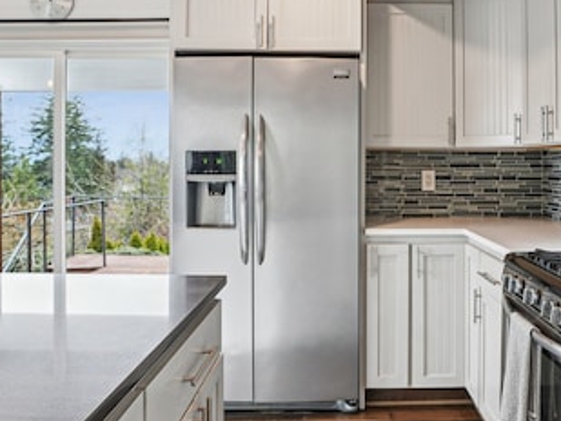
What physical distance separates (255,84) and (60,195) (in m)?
1.67

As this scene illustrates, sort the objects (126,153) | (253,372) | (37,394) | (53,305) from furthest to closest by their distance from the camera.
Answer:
1. (126,153)
2. (253,372)
3. (53,305)
4. (37,394)

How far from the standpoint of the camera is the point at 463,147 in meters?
3.23

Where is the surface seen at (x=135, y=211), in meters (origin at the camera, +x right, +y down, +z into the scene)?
(-0.90, 0.00, 3.91)

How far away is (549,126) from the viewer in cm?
256

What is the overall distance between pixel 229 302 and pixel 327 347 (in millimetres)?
536

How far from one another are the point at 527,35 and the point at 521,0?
20cm

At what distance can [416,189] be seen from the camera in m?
3.52

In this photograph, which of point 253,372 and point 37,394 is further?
point 253,372

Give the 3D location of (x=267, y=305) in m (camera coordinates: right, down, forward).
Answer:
(-0.05, 0.47, 3.02)

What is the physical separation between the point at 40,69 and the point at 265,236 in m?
2.00

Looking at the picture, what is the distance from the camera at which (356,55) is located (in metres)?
3.00

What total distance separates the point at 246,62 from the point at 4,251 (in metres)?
2.16

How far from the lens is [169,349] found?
1253mm

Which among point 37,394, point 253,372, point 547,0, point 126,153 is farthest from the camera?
point 126,153

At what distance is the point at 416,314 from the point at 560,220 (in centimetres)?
100

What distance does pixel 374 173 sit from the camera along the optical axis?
3546 millimetres

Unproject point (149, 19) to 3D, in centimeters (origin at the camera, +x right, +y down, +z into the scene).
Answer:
(-80, -119, 376)

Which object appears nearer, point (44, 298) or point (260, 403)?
point (44, 298)

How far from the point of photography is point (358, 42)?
2981 millimetres

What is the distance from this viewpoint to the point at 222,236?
9.97 ft

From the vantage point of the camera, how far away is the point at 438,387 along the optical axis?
10.0 feet

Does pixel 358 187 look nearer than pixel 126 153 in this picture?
Yes
